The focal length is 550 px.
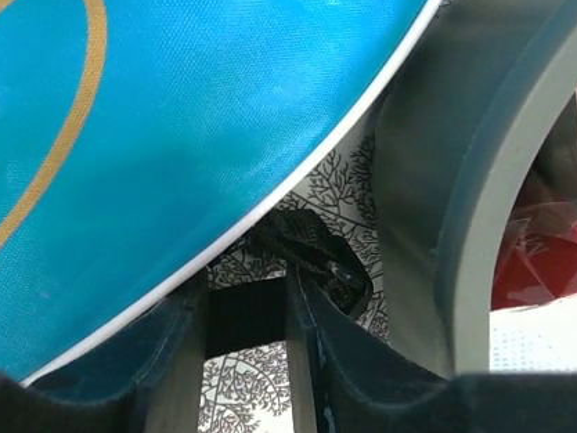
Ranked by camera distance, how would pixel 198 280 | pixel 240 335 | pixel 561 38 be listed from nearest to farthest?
pixel 561 38
pixel 198 280
pixel 240 335

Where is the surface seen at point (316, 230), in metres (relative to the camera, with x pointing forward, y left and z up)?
(0.157, -0.008, -0.004)

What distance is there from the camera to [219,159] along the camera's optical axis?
0.11m

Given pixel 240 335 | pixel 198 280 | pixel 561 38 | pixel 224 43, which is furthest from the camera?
pixel 240 335

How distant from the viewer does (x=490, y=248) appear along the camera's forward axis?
0.322ft

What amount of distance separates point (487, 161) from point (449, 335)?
3.5cm

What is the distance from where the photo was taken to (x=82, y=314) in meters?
0.12

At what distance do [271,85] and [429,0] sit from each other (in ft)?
0.12

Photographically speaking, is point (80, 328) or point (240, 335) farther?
point (240, 335)

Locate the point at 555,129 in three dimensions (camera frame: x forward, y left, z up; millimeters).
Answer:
(140, -67, 22)

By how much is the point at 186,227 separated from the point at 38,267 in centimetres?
3.2

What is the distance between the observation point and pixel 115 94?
0.347 ft

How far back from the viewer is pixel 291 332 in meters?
0.12

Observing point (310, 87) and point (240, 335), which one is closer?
point (310, 87)

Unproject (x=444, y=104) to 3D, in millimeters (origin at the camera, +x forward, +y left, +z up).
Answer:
(116, -33, 23)

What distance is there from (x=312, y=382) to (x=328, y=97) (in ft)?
0.20

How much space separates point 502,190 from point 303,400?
0.05 meters

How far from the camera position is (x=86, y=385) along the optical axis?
0.07 metres

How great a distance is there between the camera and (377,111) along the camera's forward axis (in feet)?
0.49

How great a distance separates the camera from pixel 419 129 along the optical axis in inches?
4.86

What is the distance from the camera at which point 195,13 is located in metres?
0.10

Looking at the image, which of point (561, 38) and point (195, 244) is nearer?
point (561, 38)

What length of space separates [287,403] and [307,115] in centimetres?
11.3
